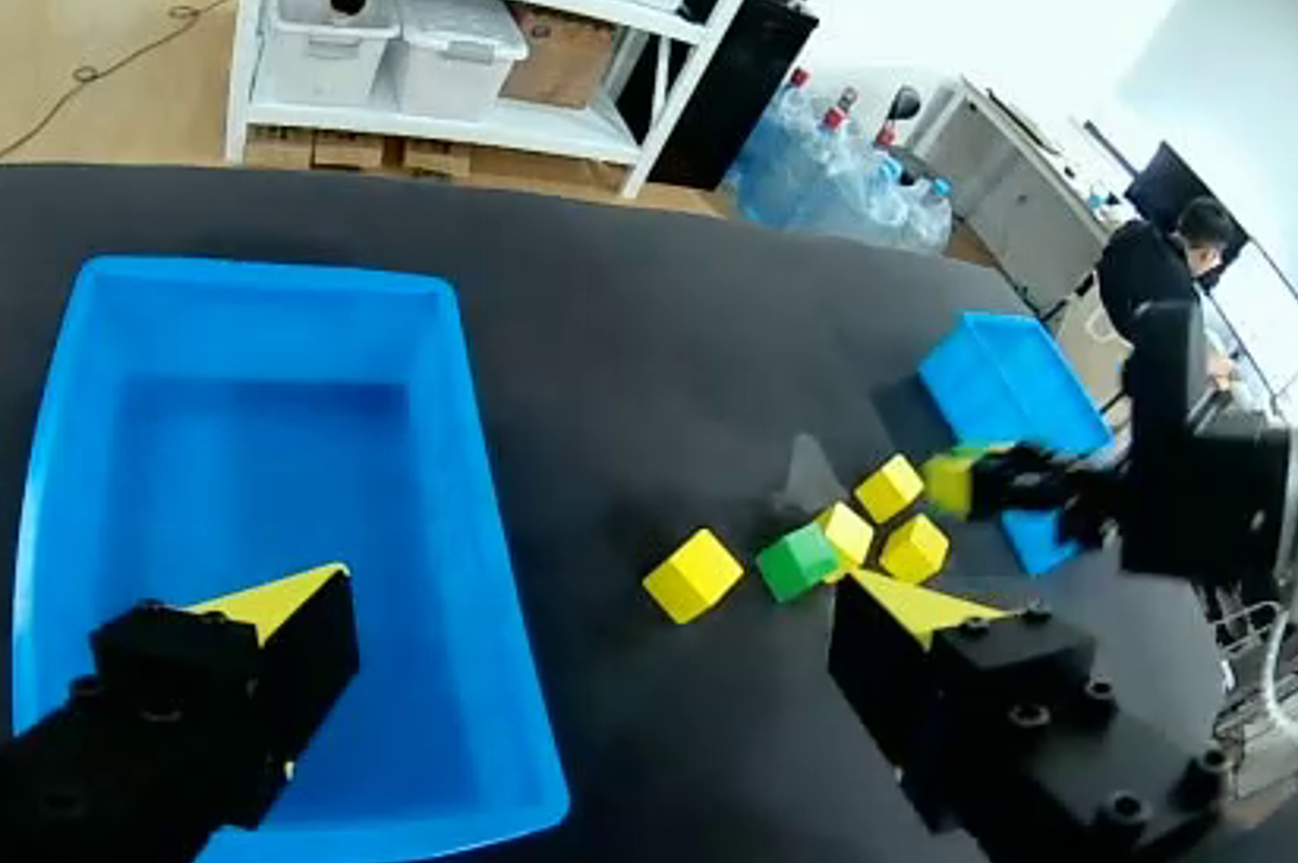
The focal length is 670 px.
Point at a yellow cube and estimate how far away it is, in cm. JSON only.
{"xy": [697, 574], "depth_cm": 29.2}
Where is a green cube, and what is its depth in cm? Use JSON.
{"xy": [795, 565], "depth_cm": 32.5}
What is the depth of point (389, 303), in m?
0.283
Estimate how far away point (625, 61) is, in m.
1.898
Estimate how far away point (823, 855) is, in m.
0.237
